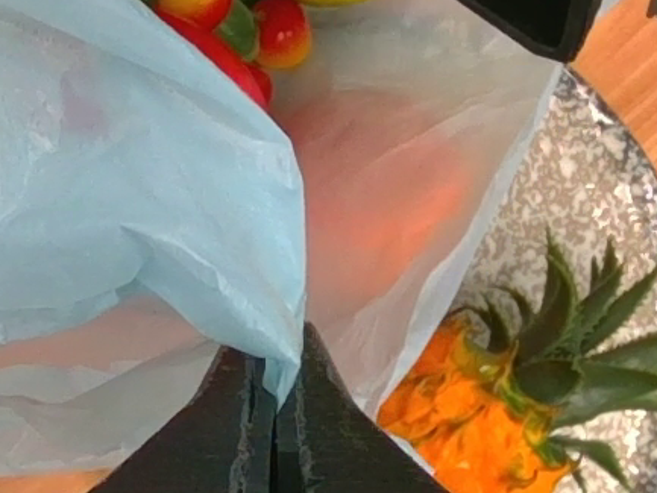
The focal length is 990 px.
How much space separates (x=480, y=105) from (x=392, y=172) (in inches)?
1.40

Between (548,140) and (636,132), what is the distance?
0.068m

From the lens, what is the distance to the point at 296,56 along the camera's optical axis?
0.343 metres

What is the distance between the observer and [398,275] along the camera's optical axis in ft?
0.918

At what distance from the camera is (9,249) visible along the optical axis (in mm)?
136

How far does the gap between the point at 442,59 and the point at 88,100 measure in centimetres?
21.1

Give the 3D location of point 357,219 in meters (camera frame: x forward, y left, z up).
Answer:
(0.296, -0.008, 0.008)

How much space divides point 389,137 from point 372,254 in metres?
0.045

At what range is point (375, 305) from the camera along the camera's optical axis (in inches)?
10.76

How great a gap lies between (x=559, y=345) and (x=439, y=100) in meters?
0.103

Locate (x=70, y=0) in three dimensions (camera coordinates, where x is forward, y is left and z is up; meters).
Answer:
(0.127, 0.034, 0.032)

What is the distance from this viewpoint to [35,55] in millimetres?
134

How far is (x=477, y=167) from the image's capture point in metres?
0.294

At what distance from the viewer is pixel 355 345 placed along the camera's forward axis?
26.6cm

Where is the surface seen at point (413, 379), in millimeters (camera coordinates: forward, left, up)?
(312, -26, -42)

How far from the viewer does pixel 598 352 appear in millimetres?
364

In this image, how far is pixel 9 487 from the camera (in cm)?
33.0
